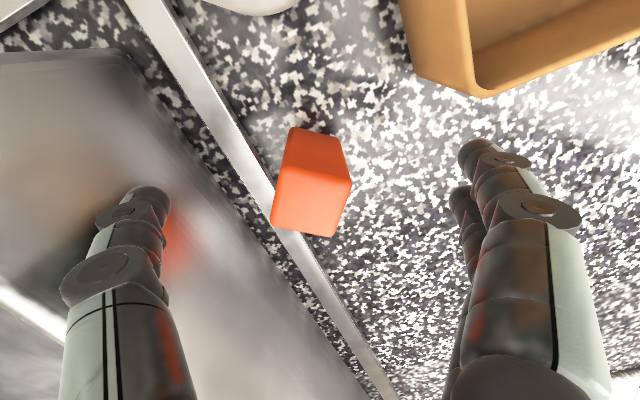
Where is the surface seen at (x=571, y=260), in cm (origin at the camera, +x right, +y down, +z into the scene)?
(5.0, 1.2, 5.5)

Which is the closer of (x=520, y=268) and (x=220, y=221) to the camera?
(x=520, y=268)

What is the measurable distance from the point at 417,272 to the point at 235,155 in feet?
0.677

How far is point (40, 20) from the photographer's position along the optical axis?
0.160 metres

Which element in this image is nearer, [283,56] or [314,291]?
[283,56]

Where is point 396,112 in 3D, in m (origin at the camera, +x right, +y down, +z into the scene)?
(0.054, -0.062, 0.194)

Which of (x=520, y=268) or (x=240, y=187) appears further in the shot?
(x=240, y=187)

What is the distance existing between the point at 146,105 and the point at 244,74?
2.46 inches

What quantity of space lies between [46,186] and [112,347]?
0.079m

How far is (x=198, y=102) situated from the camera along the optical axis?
0.574 ft

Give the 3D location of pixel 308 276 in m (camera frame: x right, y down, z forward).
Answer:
(-0.011, 0.072, 0.257)

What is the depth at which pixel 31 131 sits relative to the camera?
0.100 m

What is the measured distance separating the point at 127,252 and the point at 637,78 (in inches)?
12.21

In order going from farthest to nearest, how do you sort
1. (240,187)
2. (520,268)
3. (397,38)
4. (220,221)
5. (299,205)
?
(240,187)
(220,221)
(397,38)
(299,205)
(520,268)

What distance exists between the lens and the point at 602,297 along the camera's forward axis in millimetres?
304

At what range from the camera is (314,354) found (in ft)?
0.876

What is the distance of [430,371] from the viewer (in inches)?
14.66

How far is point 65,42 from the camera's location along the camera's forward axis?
166 millimetres

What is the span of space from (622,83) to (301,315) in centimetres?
31.1

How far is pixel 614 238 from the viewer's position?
260 millimetres

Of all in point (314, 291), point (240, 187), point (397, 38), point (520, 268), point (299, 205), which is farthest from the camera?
point (314, 291)

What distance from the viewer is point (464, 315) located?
78 millimetres

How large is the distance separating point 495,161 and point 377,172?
122mm
